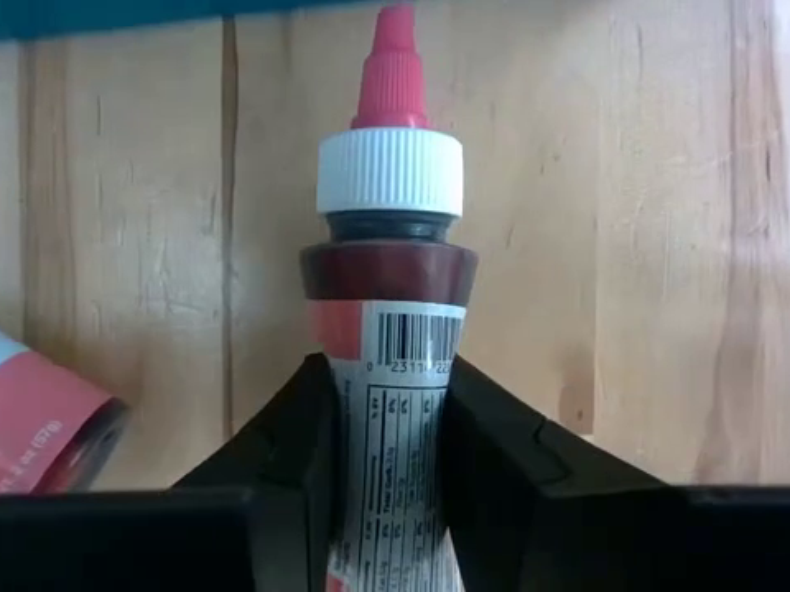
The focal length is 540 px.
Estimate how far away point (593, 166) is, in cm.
12.2
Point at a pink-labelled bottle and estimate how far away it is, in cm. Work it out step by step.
Pixel: (385, 277)
Edges: (308, 298), (468, 298)
Apparent span = 468 − 308 = 160 px
Real span ≈ 2.7 cm
Depth = focal length × real span ÷ apparent span = 540 × 2.7 ÷ 160 = 9.1 cm
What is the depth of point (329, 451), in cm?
7.9
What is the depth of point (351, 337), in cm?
8.5
